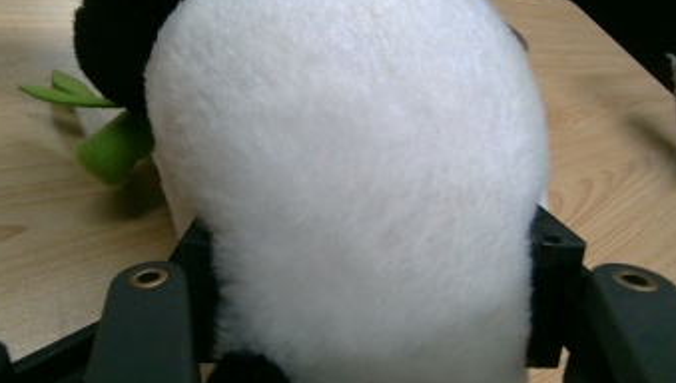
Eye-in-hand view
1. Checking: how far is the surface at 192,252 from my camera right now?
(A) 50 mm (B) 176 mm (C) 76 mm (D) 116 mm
C
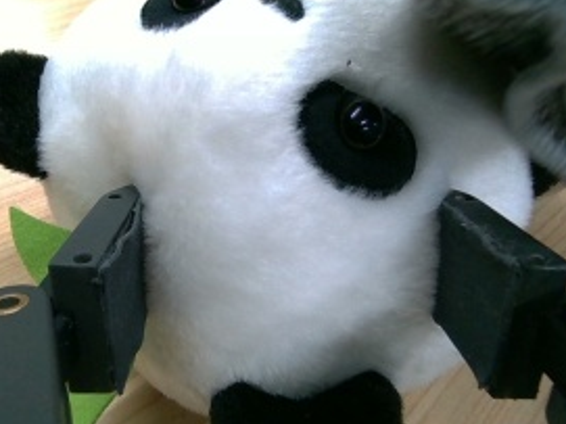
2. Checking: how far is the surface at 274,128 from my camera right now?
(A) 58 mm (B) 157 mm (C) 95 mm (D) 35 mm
C
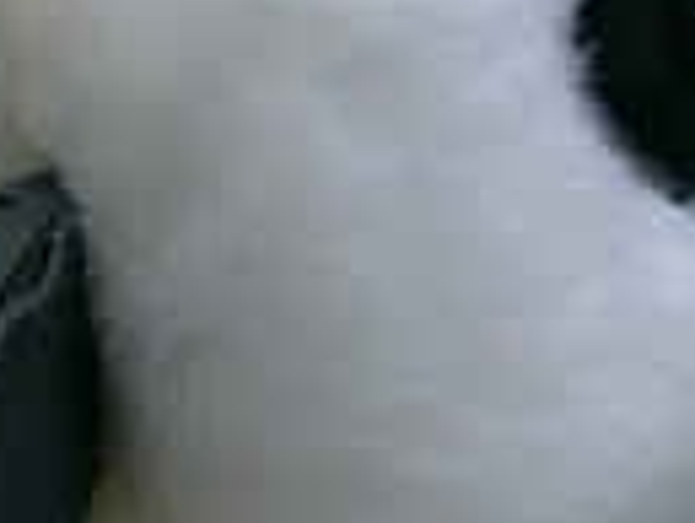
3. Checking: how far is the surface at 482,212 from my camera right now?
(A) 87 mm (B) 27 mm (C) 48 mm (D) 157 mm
A
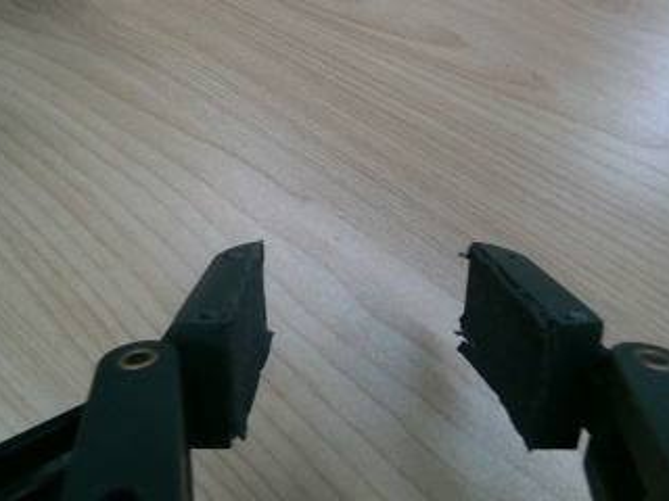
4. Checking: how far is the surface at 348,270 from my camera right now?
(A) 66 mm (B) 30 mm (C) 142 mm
C
